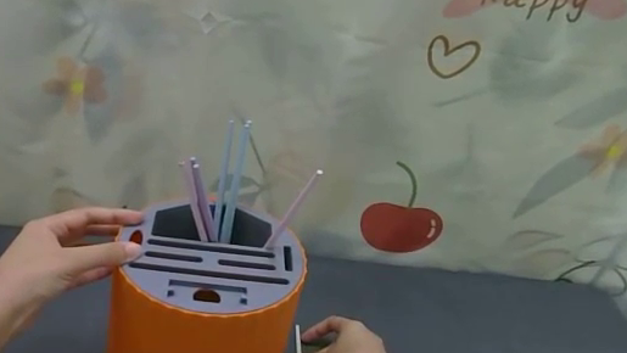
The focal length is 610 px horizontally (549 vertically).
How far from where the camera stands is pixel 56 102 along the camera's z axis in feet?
2.134

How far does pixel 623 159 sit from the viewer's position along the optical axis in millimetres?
773

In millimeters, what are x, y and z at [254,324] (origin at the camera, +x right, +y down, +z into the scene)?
(-41, 114, 418)

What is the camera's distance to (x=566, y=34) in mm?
668

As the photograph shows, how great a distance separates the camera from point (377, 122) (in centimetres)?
70.8

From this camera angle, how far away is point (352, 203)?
0.775 m

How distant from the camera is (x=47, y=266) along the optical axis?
388 millimetres

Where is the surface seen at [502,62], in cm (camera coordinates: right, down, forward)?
(18.9, -12.8, 67.7)

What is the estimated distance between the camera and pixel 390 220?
2.616ft

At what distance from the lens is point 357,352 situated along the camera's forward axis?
1.826 feet

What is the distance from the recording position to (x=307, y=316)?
718 mm

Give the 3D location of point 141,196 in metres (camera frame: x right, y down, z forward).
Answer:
(-0.212, 0.027, 0.730)
